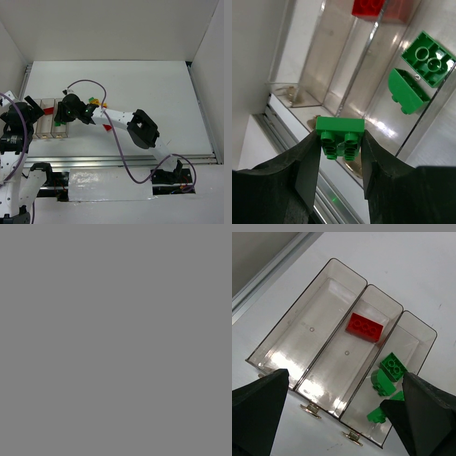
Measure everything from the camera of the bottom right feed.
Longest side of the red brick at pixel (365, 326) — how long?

6.5 centimetres.

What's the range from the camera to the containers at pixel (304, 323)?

38.8 centimetres.

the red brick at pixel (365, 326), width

3.7 centimetres.

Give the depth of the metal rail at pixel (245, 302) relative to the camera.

37.9 centimetres.

